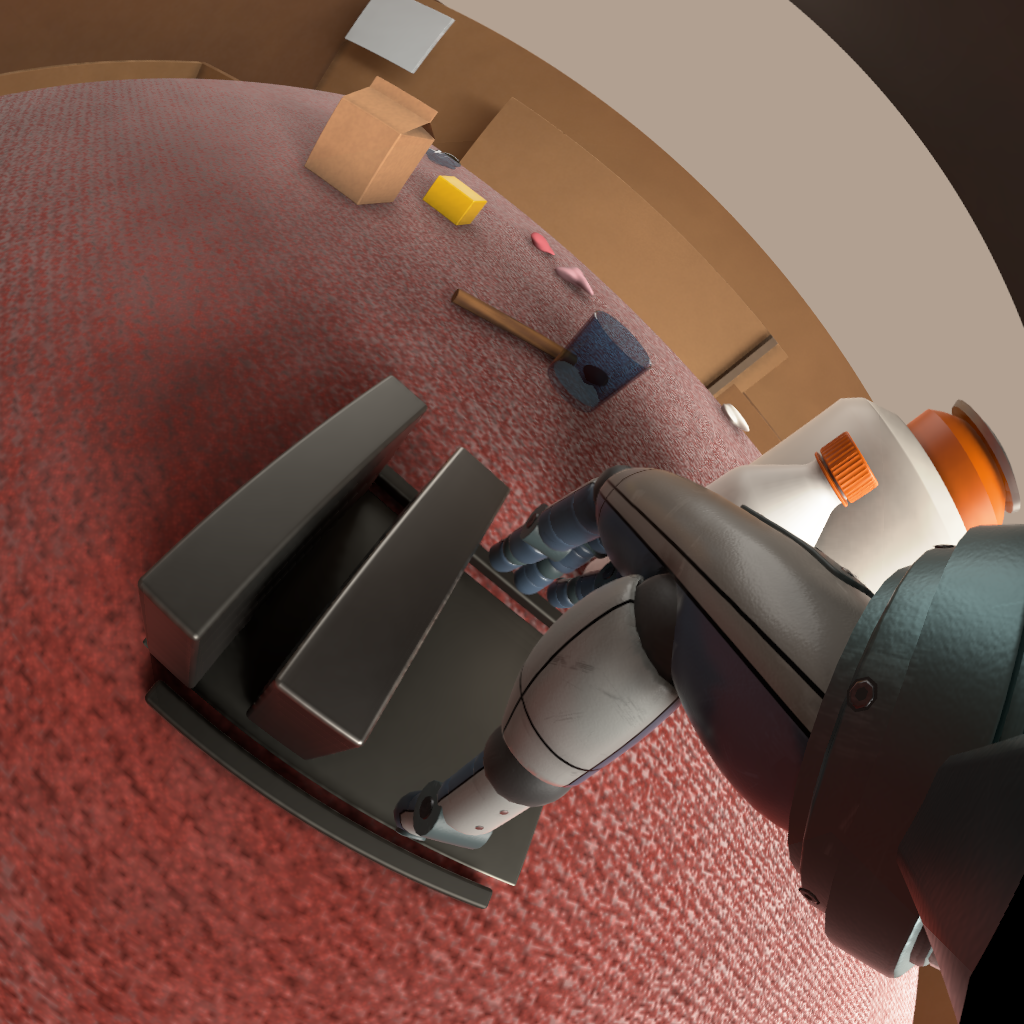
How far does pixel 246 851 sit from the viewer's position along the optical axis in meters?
0.112

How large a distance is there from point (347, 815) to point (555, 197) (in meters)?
1.677

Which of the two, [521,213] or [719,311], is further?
[719,311]

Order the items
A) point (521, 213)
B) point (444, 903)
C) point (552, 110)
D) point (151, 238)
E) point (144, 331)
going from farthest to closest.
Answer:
point (552, 110) → point (521, 213) → point (151, 238) → point (144, 331) → point (444, 903)

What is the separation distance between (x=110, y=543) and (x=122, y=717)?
6.5cm

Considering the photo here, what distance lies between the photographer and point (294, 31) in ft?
3.391

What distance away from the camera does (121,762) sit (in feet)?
0.331

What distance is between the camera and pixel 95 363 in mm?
155

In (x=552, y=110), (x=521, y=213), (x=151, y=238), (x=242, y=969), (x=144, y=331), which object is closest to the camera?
(x=242, y=969)

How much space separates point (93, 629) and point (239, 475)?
94 mm

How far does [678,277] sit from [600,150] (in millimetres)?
623

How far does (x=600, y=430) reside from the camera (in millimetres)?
427

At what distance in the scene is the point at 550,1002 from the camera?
129mm

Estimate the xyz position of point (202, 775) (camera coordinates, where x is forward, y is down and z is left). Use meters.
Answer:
(0.118, 0.088, 0.104)

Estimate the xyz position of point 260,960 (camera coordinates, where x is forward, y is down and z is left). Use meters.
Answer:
(0.089, 0.148, 0.083)

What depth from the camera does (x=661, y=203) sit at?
145.6cm

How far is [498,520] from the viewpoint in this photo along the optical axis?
277 millimetres

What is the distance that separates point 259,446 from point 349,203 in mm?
330

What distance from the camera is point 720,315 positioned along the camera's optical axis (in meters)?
1.397

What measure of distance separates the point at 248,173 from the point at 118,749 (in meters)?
0.450

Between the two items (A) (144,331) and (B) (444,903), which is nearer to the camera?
(B) (444,903)

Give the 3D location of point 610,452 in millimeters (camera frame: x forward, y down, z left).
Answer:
(416, -53, -88)

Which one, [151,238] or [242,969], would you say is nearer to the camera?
[242,969]
